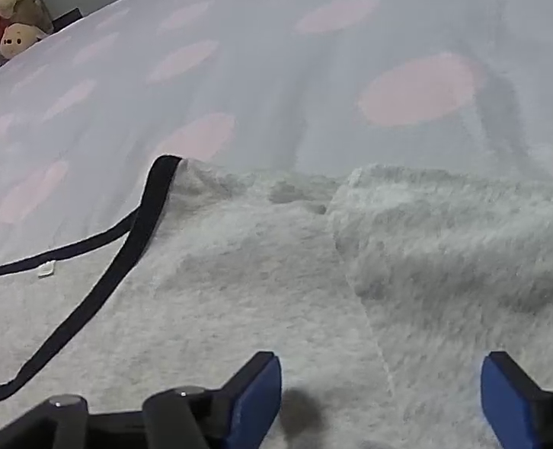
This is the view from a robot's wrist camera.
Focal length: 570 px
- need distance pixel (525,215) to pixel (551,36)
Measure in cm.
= 16.1
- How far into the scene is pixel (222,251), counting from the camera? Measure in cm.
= 23.3
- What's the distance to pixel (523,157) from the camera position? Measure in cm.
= 20.9
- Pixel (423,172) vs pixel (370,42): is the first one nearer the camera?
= Yes.
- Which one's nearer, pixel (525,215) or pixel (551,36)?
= pixel (525,215)
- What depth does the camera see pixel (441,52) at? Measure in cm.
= 30.6
